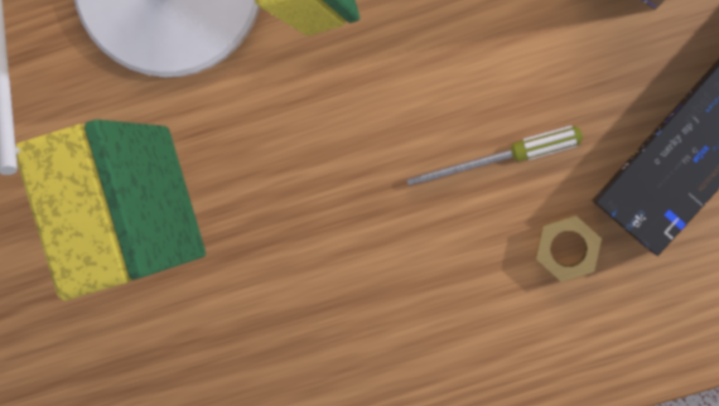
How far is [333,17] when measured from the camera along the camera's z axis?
0.48 m

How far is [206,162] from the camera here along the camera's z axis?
2.624 feet

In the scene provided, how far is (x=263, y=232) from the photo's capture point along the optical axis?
79.6 cm

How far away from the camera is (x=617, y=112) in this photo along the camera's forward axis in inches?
30.08

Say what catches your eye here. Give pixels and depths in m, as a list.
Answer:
- nut (577, 267): 0.750 m
- screwdriver (516, 151): 0.760 m
- sponge (109, 204): 0.456 m

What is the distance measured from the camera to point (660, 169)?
0.72 meters

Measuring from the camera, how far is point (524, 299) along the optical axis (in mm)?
776
